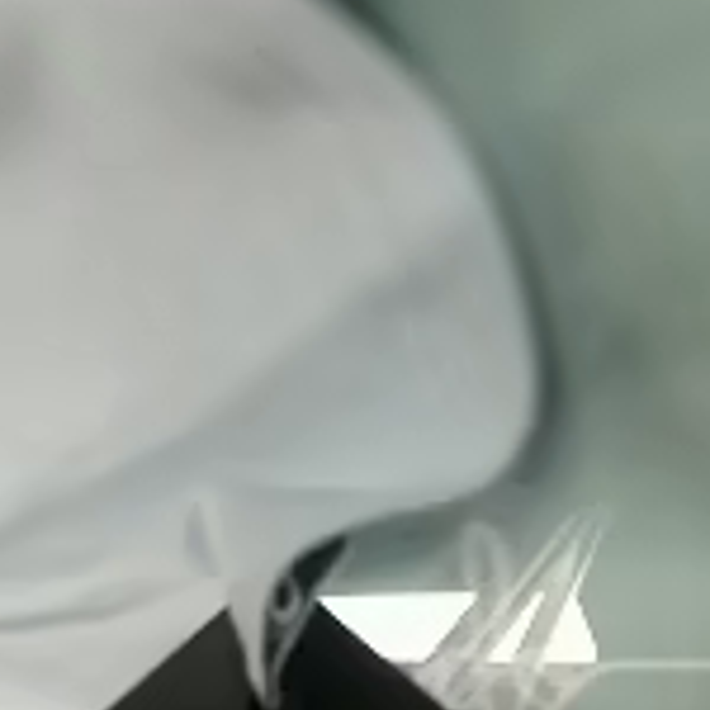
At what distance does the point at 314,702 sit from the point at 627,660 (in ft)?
0.207

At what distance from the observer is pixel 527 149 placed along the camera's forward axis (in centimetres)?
15.0

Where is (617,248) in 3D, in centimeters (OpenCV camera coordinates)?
(3.5, -1.4, 15.0)

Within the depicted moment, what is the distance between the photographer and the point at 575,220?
0.152m

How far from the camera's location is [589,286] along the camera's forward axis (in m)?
0.157

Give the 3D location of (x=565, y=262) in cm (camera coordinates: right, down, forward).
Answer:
(2.9, -1.3, 15.7)

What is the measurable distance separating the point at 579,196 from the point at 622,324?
20 mm

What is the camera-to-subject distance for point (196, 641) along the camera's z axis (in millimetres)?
163

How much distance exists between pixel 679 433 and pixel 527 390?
2.4 cm

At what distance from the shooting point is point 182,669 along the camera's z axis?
5.95 inches

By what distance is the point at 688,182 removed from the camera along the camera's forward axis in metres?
0.138

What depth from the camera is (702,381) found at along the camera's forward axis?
0.153 metres

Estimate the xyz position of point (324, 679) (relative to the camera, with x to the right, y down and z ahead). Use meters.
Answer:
(-0.004, 0.045, 0.150)

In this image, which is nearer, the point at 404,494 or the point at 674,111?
the point at 674,111

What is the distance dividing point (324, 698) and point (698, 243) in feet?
0.251

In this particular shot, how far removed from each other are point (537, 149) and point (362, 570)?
0.100 m

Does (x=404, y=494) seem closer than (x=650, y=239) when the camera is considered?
No

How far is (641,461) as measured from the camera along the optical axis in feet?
0.549

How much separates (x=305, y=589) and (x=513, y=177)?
0.359 ft

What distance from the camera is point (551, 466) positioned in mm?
179
